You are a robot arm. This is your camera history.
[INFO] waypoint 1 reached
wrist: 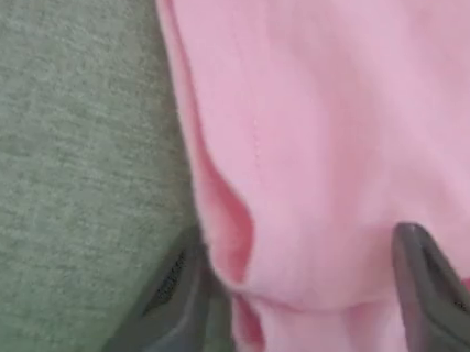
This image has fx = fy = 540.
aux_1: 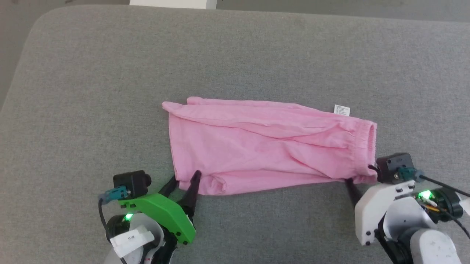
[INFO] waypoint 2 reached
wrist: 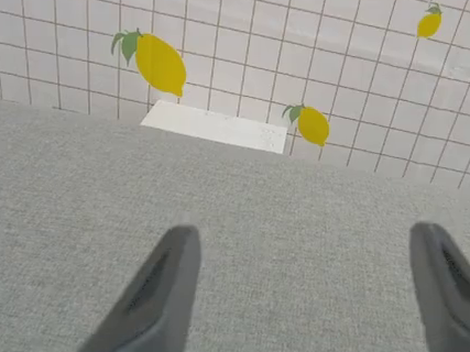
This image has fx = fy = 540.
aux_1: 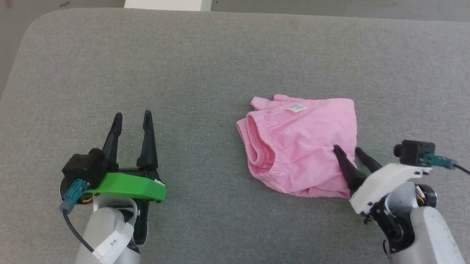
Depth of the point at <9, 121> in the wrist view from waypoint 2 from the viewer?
35.8cm.
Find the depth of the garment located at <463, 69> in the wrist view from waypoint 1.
12.2cm.
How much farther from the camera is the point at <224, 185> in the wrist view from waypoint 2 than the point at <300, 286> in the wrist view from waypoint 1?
22.0cm.
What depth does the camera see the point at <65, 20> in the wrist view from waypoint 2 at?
85.3cm.
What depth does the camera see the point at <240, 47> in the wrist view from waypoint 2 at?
83.2cm.
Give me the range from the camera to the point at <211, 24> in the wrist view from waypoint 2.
82.1cm.
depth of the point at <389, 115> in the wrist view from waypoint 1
11.0cm.
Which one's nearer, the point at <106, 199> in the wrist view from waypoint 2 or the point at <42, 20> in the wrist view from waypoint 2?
The point at <106, 199> in the wrist view from waypoint 2.
